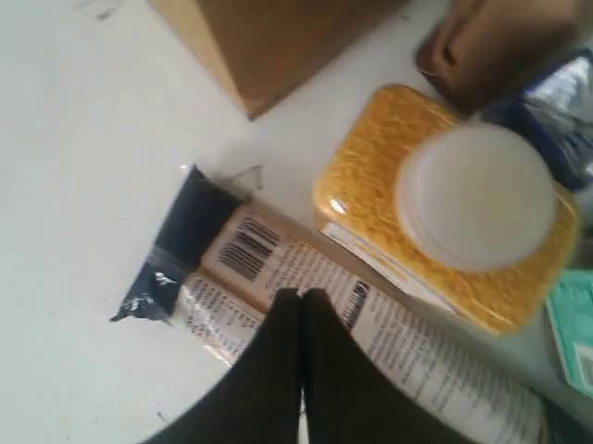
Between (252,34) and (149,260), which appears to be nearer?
(252,34)

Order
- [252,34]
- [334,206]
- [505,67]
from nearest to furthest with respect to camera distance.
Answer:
[334,206] < [252,34] < [505,67]

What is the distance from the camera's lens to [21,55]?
0.294m

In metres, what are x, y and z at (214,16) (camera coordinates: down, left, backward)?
(-0.067, 0.029, -0.166)

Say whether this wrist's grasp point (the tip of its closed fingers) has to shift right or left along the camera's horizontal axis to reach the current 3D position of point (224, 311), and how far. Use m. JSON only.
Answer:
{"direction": "left", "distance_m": 0.039}

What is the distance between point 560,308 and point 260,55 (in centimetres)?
20.9

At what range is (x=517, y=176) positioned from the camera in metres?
0.122

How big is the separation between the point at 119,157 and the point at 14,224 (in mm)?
75

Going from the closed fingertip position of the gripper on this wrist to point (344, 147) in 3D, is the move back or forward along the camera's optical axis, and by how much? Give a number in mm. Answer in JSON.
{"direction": "forward", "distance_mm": 29}

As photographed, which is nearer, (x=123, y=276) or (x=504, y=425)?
(x=504, y=425)

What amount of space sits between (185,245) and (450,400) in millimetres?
161

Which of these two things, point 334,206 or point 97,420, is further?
point 97,420

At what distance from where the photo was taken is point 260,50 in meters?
0.208

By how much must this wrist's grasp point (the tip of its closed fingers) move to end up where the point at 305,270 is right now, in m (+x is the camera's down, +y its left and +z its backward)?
(0.007, -0.004, -0.134)

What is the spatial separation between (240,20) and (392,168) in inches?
3.38

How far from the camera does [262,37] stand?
198mm

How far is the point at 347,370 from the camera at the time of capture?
0.079m

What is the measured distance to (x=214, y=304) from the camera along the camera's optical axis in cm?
24.0

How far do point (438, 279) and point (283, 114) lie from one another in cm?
17.6

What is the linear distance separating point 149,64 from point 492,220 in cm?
24.5

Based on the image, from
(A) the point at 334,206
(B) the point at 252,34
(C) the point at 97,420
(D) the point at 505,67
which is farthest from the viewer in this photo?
(C) the point at 97,420

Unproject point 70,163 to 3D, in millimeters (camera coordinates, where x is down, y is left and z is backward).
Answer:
(-24, 140, -287)

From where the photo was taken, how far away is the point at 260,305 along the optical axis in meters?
0.241

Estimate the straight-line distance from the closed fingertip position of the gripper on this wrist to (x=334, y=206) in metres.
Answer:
0.042

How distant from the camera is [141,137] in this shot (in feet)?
0.947

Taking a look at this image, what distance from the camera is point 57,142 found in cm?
28.8

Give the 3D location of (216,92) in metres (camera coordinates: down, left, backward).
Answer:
(-0.069, 0.051, -0.291)
